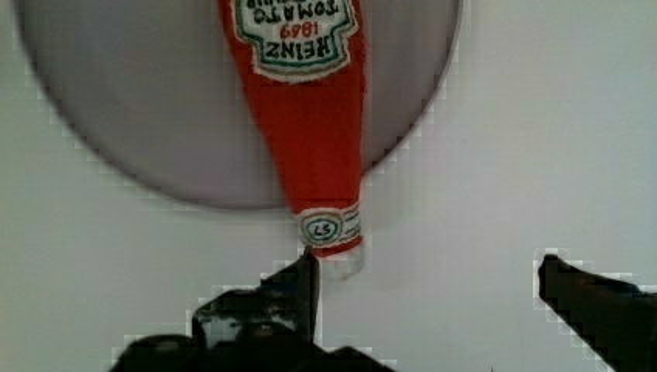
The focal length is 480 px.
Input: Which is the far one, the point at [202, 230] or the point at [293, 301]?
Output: The point at [202, 230].
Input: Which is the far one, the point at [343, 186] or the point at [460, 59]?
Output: The point at [460, 59].
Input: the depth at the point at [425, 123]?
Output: About 27.9 cm.
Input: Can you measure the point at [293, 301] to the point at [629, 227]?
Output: About 23.2 cm.
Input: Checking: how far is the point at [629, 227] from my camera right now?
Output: About 26.9 cm.
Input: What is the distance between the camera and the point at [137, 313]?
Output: About 27.4 cm.
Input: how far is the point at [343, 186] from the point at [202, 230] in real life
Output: About 9.5 cm.
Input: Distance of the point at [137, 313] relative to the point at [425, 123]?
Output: About 20.0 cm.
